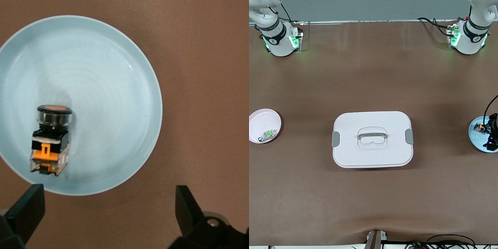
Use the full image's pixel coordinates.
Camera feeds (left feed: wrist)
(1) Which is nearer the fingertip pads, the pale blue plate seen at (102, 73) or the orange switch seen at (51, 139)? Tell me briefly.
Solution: The orange switch is the nearer one.
